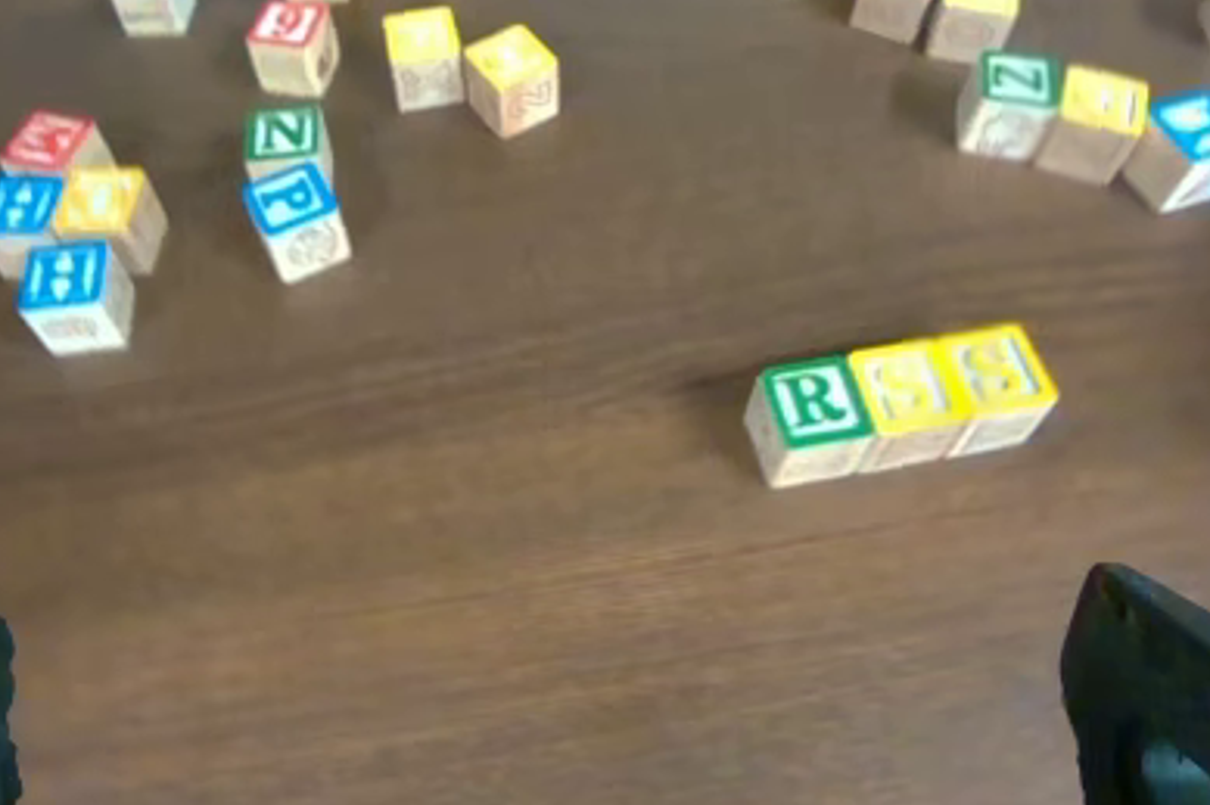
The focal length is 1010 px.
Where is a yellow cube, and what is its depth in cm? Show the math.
Location: (996, 371)
Edge pixels: (987, 327), (1007, 446)
Size in the image = sqrt((1007 - 987)^2 + (446 - 327)^2) = 121 px
Real size ≈ 4.1 cm
Distance from the camera = focal length * real size / size in the image = 1010 * 4.1 / 121 = 34.2 cm
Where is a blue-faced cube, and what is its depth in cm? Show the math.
Location: (79, 299)
Edge pixels: (19, 305), (133, 291)
Size in the image = sqrt((133 - 19)^2 + (305 - 291)^2) = 115 px
Real size ≈ 4.1 cm
Distance from the camera = focal length * real size / size in the image = 1010 * 4.1 / 115 = 36.0 cm
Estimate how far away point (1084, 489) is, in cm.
33.6
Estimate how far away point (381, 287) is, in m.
0.399
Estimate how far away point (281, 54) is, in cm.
44.7
